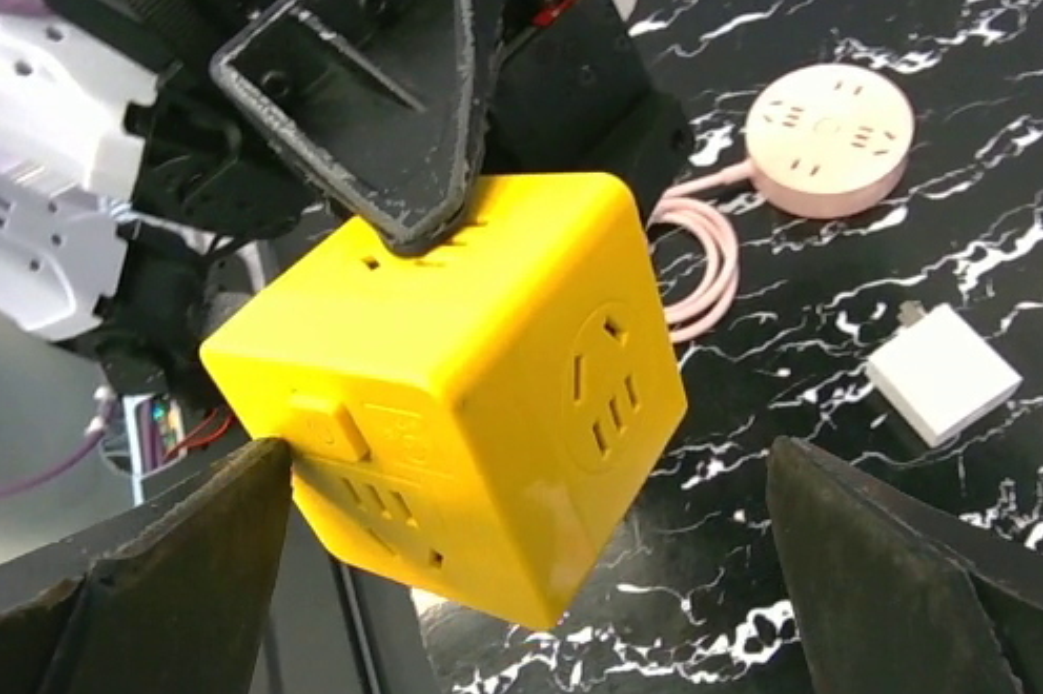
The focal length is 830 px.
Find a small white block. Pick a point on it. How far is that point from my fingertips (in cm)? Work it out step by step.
Where the fingertips would meet: at (528, 457), depth: about 14.9 cm
Small white block: at (934, 371), depth: about 43.7 cm
Forward = object depth - fingertip depth = 43.7 - 14.9 = 28.8 cm
Right of the fingertips: about 21.3 cm
Down from the fingertips: about -0.8 cm
Total distance = sqrt(forward^2 + right^2 + down^2) = sqrt(28.8^2 + 21.3^2 + (-0.8)^2) = 35.8 cm
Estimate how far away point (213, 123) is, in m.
0.306
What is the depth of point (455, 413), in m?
0.117
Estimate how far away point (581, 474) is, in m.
0.143
